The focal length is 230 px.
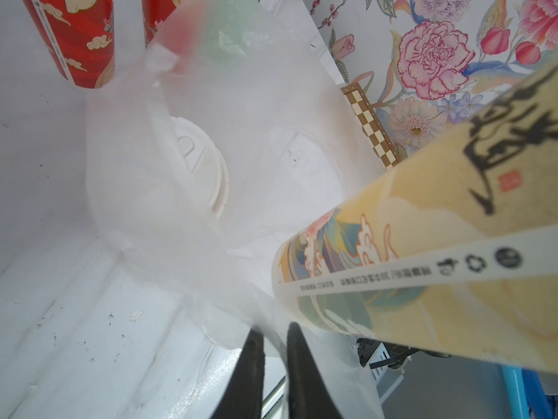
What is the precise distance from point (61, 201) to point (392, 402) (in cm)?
57.4

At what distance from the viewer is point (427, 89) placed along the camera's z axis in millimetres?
530

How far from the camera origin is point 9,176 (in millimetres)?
244

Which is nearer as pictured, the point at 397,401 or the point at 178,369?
the point at 178,369

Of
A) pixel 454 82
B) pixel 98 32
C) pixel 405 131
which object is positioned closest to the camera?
pixel 98 32

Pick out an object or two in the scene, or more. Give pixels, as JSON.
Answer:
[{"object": "carrier bag", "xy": [263, 204]}]

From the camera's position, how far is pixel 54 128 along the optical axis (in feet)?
0.893

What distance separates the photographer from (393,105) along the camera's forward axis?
59.3 cm

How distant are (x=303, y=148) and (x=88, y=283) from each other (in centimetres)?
37.0

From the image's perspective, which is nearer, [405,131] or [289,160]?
[289,160]

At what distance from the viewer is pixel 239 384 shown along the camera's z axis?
66 mm

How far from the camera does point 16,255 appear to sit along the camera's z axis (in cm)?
23.4

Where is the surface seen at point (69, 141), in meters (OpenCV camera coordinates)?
(-0.252, -0.077, 0.276)

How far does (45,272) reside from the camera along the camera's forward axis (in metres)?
0.242

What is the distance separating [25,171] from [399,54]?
69.5 centimetres

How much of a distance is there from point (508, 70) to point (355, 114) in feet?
0.888

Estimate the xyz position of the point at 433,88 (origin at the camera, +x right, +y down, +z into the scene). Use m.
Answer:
(0.343, -0.253, 0.520)

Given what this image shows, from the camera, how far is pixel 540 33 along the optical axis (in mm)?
387
